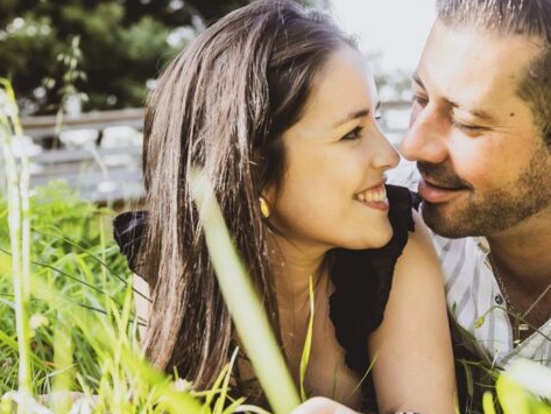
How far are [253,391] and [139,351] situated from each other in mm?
369

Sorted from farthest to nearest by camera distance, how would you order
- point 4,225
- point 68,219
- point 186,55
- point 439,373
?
point 68,219
point 4,225
point 186,55
point 439,373

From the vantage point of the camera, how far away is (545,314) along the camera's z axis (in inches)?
95.2

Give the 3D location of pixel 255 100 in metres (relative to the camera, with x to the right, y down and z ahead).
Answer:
(-0.05, -0.27, 2.10)

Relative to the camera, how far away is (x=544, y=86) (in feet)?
7.52

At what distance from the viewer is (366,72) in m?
2.25

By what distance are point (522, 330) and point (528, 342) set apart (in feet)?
0.72

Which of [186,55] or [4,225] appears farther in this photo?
[4,225]

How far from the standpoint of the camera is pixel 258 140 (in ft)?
6.97

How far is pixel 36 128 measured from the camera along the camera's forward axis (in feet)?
39.2

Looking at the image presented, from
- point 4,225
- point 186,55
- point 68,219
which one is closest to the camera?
point 186,55

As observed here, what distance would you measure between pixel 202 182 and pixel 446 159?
72cm

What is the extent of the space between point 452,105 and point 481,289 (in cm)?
55

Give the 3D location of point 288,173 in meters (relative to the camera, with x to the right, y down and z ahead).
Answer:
(0.03, -0.09, 2.14)

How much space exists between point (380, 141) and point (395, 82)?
1899 centimetres

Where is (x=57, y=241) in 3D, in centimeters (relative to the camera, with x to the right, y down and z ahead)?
(-96, 16, 370)

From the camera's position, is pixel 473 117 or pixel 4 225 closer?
pixel 473 117

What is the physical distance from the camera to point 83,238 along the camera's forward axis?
3.85 m

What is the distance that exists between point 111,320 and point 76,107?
12.5m

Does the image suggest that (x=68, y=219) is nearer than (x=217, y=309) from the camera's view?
No

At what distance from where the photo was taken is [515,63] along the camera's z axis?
7.47ft

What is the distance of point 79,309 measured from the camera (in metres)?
1.53

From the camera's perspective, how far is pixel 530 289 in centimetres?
249
